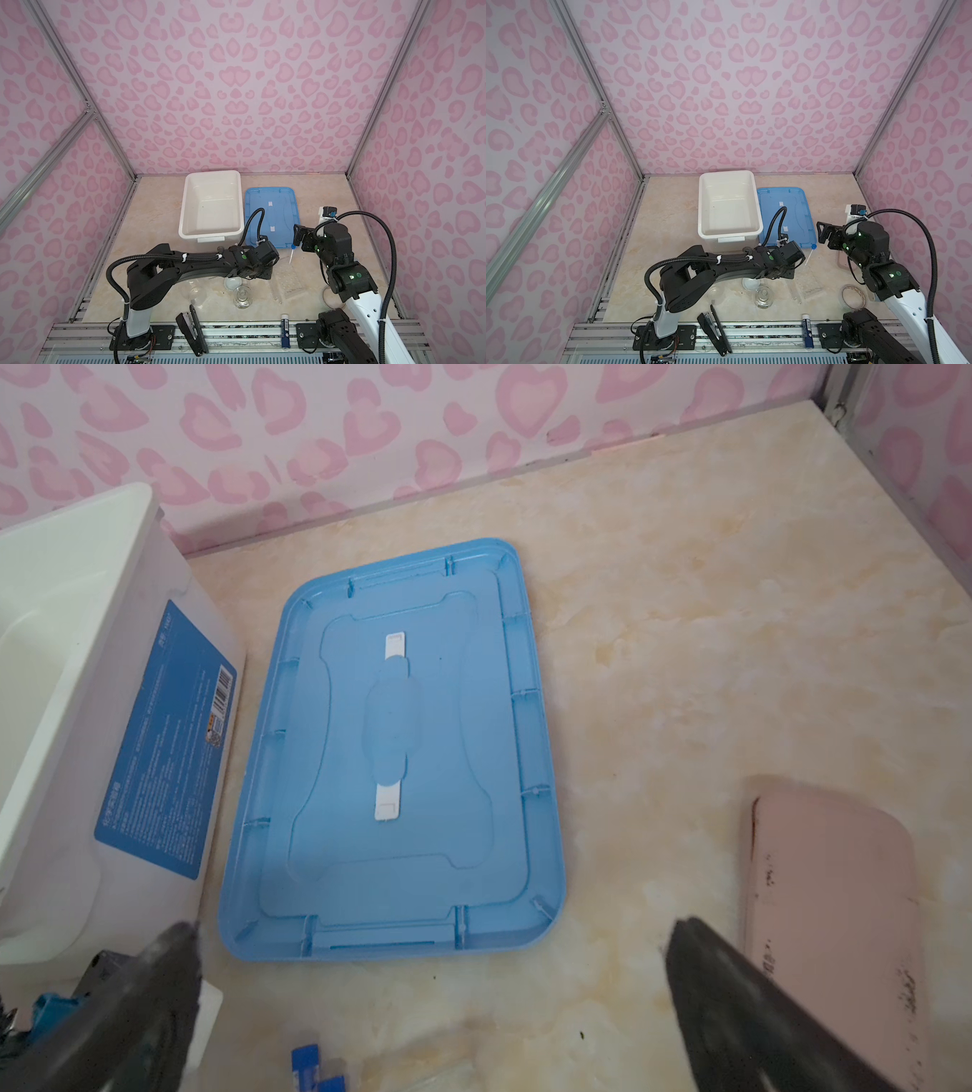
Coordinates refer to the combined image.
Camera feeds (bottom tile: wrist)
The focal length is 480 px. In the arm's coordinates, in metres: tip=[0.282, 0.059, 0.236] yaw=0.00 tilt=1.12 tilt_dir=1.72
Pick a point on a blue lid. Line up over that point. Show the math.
Blue lid: pixel (395, 748)
Spot straight below the gripper: (546, 1012)
Offset right in the image ≈ -0.094 m
Offset up in the image ≈ 0.165 m
Image right, in the arm's axes = (cos(yaw), sin(yaw)) = (cos(0.00), sin(0.00)) = (1.000, 0.000)
Image up, in the arm's axes = (-sin(yaw), cos(yaw)) = (0.000, 1.000)
Move = offset right · image right + offset up · image up = -0.094 · (1.000, 0.000) + 0.165 · (0.000, 1.000) = (-0.094, 0.165) m
Target = tip + move = (0.282, 0.059) + (-0.094, 0.165) = (0.188, 0.224) m
Distance to move = √((-0.094)² + 0.165²) = 0.190 m
Lined up before moving (within 0.02 m)? 0.190 ≥ 0.02, so no
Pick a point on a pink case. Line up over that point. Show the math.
Pink case: pixel (834, 912)
Spot straight below the gripper: (546, 1012)
Offset right in the image ≈ 0.147 m
Offset up in the image ≈ 0.033 m
Image right, in the arm's axes = (cos(yaw), sin(yaw)) = (cos(0.00), sin(0.00)) = (1.000, 0.000)
Image up, in the arm's axes = (-sin(yaw), cos(yaw)) = (0.000, 1.000)
Move = offset right · image right + offset up · image up = 0.147 · (1.000, 0.000) + 0.033 · (0.000, 1.000) = (0.147, 0.033) m
Target = tip + move = (0.282, 0.059) + (0.147, 0.033) = (0.429, 0.092) m
Distance to move = √(0.147² + 0.033²) = 0.151 m
Lined up before moving (within 0.02 m)? 0.151 ≥ 0.02, so no
